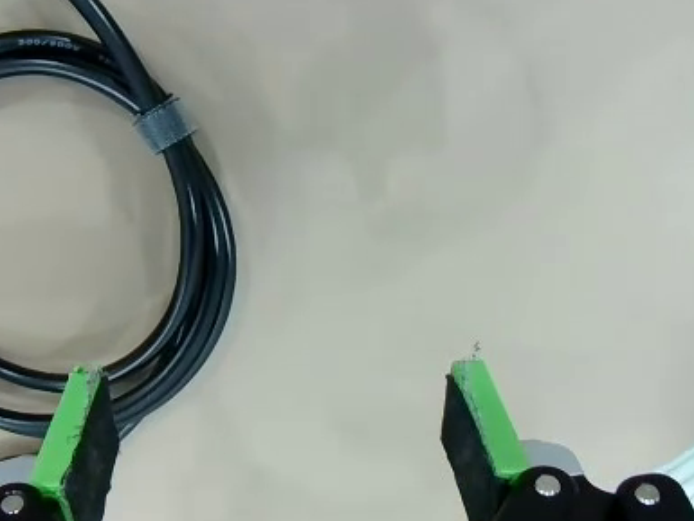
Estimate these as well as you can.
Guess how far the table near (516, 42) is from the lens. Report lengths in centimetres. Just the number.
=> 21.1
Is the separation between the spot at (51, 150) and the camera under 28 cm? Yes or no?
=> yes
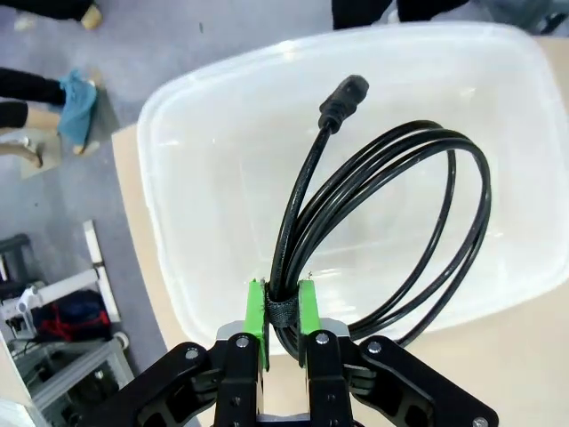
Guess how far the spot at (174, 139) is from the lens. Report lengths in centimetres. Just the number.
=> 24.6
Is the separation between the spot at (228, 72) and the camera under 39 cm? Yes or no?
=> yes
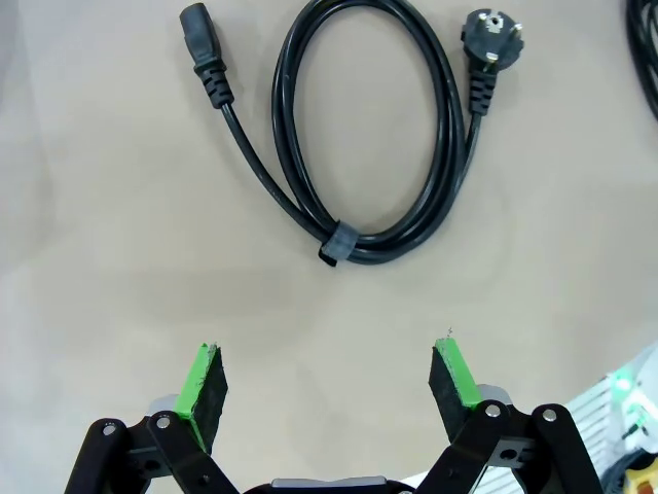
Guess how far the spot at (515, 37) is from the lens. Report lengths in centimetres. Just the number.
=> 16.1
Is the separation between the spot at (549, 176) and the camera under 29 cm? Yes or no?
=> yes
